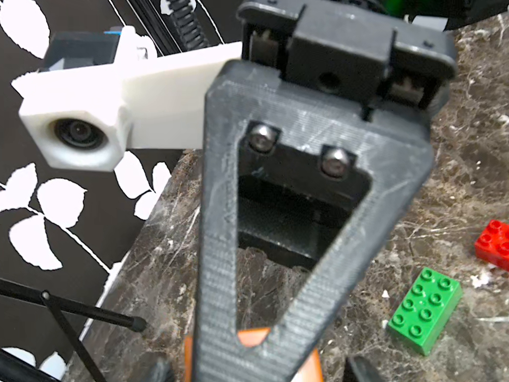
What's the physical length of the green brick located at column 420, row 317, in metres? Roughly is fine. Answer: 0.06 m
What depth does the camera see the green brick located at column 420, row 317 at, in metres? Roughly is fine. Answer: 0.29 m
